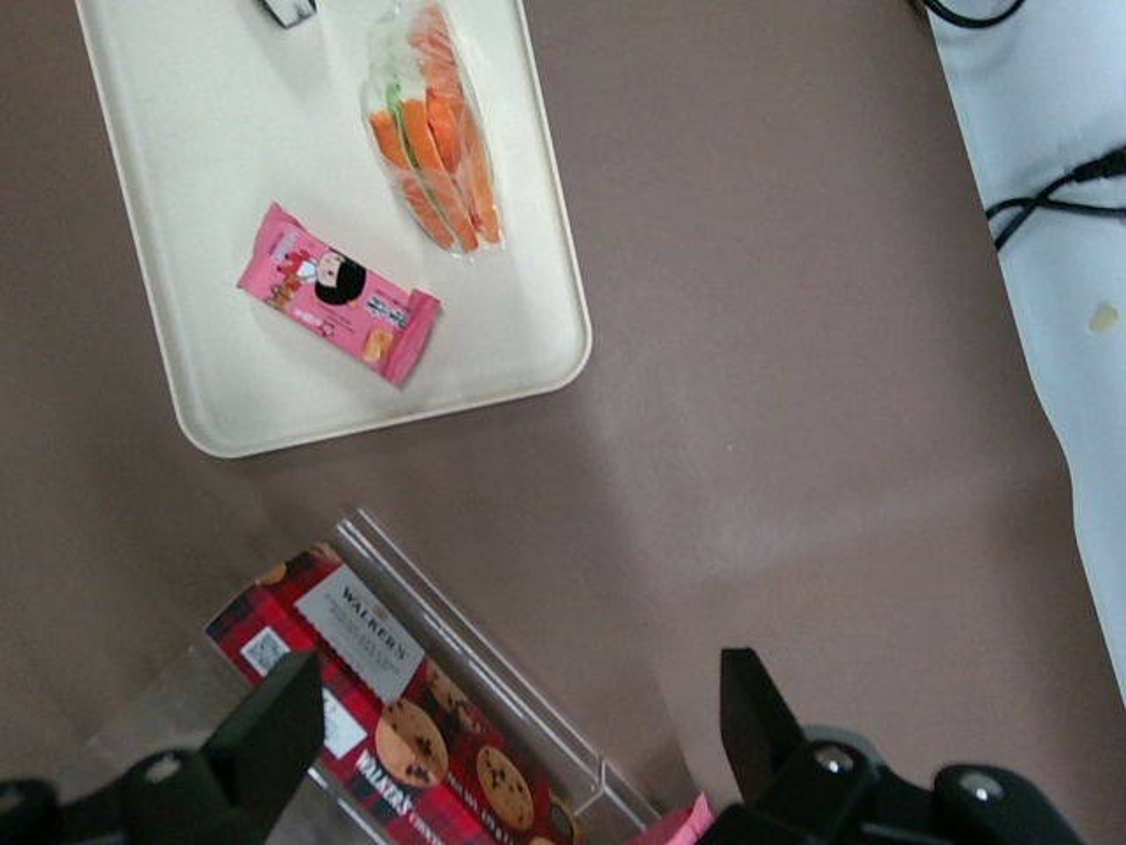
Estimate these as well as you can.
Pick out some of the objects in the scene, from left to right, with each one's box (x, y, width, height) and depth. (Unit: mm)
clear plastic container: [60, 511, 598, 334]; 403 mm
white tray: [77, 0, 514, 458]; 423 mm
red plaid cookie package: [206, 512, 450, 333]; 354 mm
pink snack packet: [238, 202, 202, 185]; 395 mm
orange wrapped snack: [364, 0, 139, 254]; 326 mm

